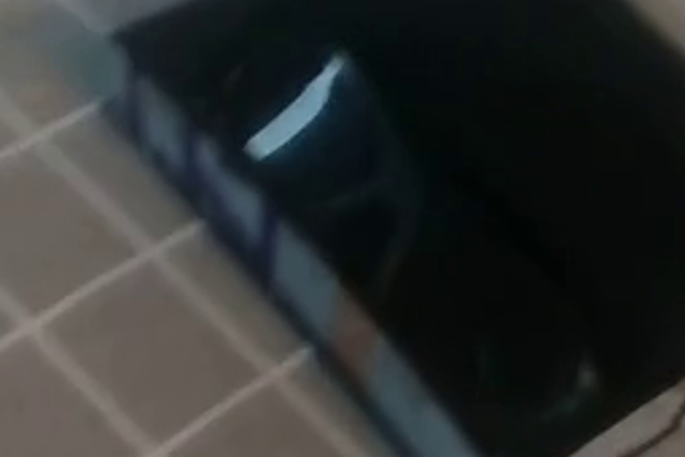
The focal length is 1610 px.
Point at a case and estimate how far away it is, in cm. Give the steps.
Pixel: (605, 197)
Edge pixels: (274, 305), (625, 1)
Span in pixels = sqrt((625 - 274)^2 + (305 - 1)^2) = 464 px
Real span ≈ 13.0 cm
Depth = focal length * real span / span in pixels = 1610 * 13.0 / 464 = 45.1 cm
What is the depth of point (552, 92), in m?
0.43
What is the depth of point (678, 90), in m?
0.44
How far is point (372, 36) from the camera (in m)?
0.43
